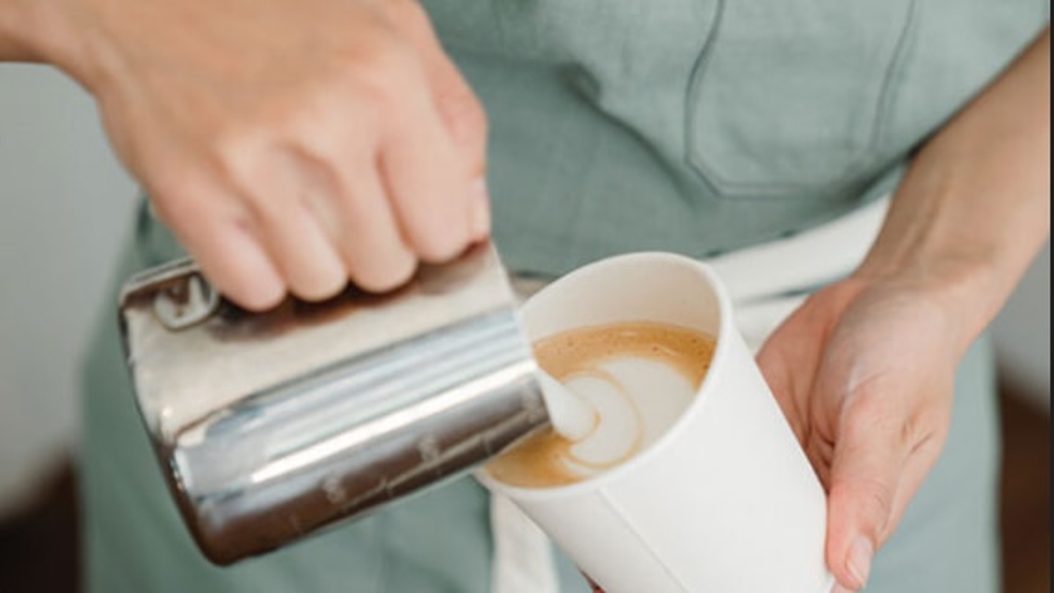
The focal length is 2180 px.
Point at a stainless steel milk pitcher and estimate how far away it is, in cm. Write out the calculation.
Pixel: (323, 397)
Opposite edges: (145, 423), (534, 364)
Apparent size = √((534 - 145)² + (423 - 364)²) = 393 px
True size ≈ 10.9 cm
Distance = focal length · true size / apparent size = 2180 · 10.9 / 393 = 60.5 cm
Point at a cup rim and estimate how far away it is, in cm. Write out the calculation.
Pixel: (684, 416)
Opposite edges: (552, 499), (710, 265)
Apparent size = √((710 - 552)² + (499 - 265)²) = 282 px
True size ≈ 8.1 cm
Distance = focal length · true size / apparent size = 2180 · 8.1 / 282 = 62.6 cm
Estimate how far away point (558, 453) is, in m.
0.658
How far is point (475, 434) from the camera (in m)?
0.610
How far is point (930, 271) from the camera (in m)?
0.813
